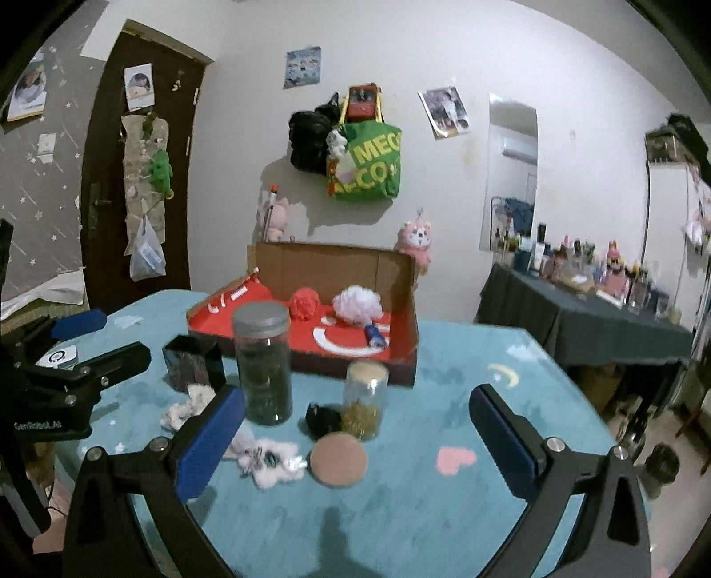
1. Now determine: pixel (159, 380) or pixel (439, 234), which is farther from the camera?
Pixel (439, 234), by depth.
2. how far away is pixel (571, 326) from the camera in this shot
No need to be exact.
Somewhere near 67 centimeters.
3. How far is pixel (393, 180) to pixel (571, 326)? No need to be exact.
roughly 94 centimeters
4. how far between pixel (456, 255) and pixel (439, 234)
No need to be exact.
Estimated: 14 centimeters.
